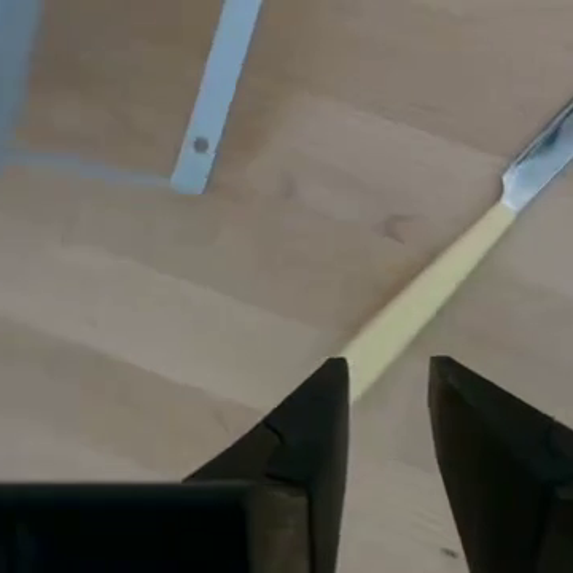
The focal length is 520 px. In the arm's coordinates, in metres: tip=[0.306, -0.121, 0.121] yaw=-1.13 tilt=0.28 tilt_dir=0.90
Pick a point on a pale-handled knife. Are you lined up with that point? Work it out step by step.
Pale-handled knife: at (430, 303)
Going straight down, the gripper lands at: (396, 302)
Offset right in the image: about 0.016 m
Offset up in the image: about 0.000 m
Image right, in the arm's axes = (cos(yaw), sin(yaw)) = (cos(-1.13), sin(-1.13)) = (0.427, -0.904)
Image up, in the arm's axes = (-sin(yaw), cos(yaw)) = (0.904, 0.427)
Move = offset right * image right + offset up * image up = 0.016 * (0.427, -0.904) + 0.000 * (0.904, 0.427) = (0.007, -0.014) m
New position = tip + move = (0.306, -0.121) + (0.007, -0.014) = (0.313, -0.135) m
Distance to move = sqrt(0.007^2 + (-0.014)^2) = 0.016 m
Lined up (within 0.02 m)? 0.016 < 0.02, so yes
